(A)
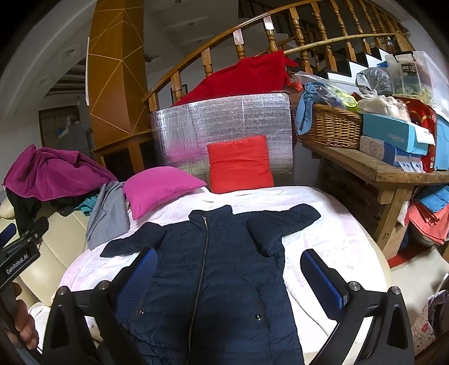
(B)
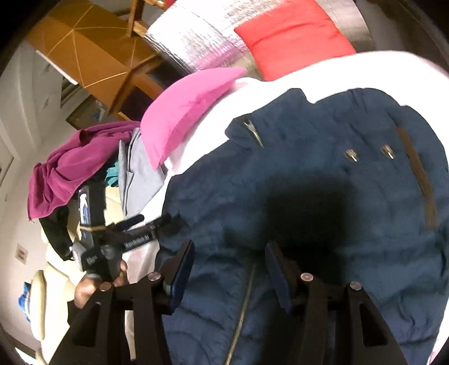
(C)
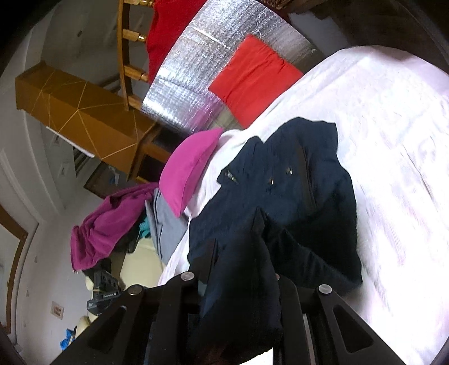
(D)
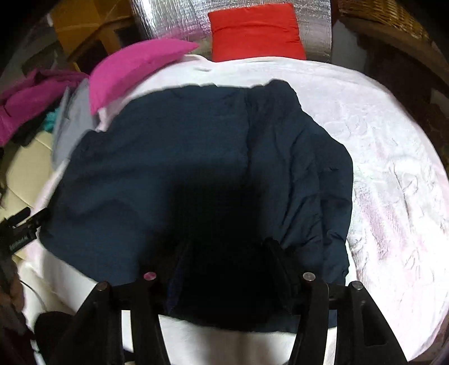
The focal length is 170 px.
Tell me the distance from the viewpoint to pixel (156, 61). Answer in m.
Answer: 0.373 m
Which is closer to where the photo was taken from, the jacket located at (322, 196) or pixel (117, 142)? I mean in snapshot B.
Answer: the jacket located at (322, 196)
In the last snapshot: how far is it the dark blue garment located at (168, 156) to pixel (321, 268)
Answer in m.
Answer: 0.171 m
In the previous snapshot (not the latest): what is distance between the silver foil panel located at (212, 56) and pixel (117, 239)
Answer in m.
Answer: 1.105 m
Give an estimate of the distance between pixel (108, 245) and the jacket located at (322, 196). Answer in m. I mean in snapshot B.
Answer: 0.255 m
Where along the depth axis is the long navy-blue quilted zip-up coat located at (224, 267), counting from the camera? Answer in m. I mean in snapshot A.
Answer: 0.473 m
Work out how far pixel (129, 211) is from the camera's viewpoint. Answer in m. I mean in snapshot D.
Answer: 0.145 m
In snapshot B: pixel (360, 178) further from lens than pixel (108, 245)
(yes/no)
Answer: no
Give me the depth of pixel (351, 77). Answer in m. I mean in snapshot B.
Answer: 0.244 m
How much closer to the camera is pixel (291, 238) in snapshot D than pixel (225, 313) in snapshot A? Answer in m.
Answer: 0.208 m
